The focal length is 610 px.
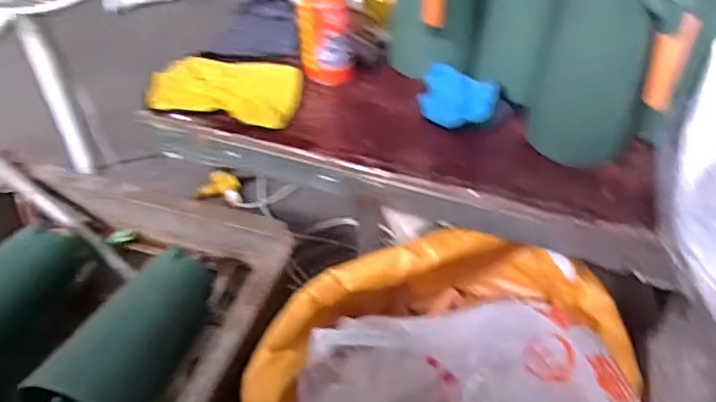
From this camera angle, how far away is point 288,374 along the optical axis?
0.684 metres

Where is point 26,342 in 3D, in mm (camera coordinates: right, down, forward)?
(-461, 200, 913)

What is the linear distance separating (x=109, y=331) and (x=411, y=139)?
1.422 feet

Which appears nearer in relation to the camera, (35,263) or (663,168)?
(663,168)

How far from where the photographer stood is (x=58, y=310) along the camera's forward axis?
94.1cm

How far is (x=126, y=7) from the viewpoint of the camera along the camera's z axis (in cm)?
250.5

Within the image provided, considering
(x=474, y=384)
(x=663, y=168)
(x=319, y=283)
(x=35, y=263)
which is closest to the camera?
(x=474, y=384)

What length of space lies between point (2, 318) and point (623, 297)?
1040 millimetres

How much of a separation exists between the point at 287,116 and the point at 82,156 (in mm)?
631

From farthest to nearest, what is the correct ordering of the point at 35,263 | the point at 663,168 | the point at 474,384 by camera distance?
the point at 35,263 → the point at 663,168 → the point at 474,384

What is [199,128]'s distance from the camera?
0.821m

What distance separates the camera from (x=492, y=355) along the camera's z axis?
2.083 ft

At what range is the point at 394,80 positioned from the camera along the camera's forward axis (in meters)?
0.886

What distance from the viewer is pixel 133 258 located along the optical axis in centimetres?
101.1

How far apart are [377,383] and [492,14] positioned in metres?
0.492

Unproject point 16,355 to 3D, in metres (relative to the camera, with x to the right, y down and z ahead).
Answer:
(-0.470, 0.217, 0.906)

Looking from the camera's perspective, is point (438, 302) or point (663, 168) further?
point (438, 302)

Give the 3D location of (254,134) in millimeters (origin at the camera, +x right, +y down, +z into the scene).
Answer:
(-129, -85, 809)

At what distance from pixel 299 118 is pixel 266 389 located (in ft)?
1.148

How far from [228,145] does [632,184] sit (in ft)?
1.706

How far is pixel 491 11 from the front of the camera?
2.623ft

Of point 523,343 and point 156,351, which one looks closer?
point 523,343

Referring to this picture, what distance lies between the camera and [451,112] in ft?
2.629
